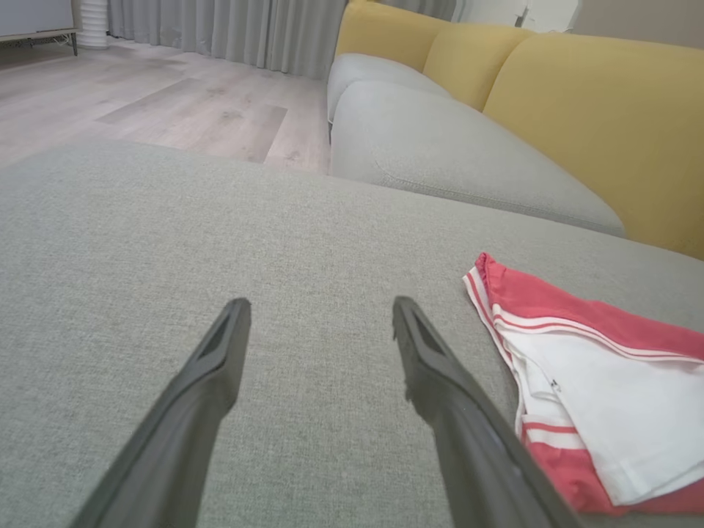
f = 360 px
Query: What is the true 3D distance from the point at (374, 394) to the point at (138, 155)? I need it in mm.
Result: 378mm
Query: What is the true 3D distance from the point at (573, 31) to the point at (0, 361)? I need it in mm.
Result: 2118mm
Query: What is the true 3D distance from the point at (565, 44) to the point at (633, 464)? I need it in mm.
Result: 1387mm
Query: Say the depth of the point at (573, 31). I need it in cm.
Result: 161.4cm
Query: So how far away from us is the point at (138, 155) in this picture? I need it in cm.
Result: 39.3cm
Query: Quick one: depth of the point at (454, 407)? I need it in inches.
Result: 2.8in
